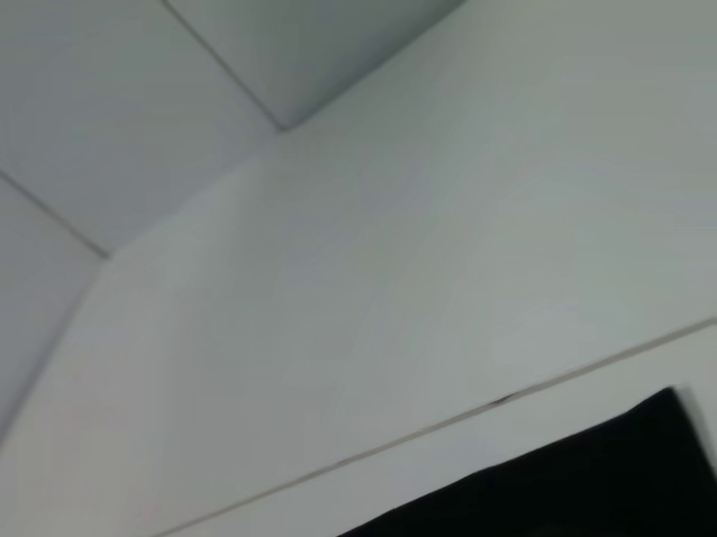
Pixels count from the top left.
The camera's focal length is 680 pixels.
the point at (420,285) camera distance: 19.3 in
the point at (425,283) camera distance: 19.2 in
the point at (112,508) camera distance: 22.2 in
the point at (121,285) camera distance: 38.6 in
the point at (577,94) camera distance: 20.6 in
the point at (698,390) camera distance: 11.7 in
